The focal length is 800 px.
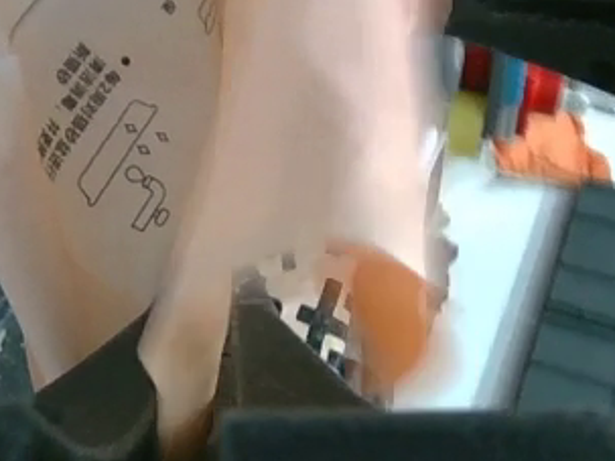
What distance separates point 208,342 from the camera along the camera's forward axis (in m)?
0.099

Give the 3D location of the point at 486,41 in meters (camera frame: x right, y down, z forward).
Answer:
(0.045, -0.048, 0.200)

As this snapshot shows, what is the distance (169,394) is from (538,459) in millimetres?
55

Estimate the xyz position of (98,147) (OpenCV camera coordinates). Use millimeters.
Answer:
(-41, -16, 151)

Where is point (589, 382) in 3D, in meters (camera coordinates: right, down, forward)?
(0.821, 0.439, 2.422)

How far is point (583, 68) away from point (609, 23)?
13 mm

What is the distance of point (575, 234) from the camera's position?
2.777 meters

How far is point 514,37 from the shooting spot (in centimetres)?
19.5

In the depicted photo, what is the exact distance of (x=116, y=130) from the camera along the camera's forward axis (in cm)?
15.2

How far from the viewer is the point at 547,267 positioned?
2.738m

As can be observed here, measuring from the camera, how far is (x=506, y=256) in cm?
280.3

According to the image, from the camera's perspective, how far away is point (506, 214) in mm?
2914

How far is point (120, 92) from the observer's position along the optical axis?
154mm

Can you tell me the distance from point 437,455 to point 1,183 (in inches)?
4.77

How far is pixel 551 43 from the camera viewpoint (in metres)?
0.191
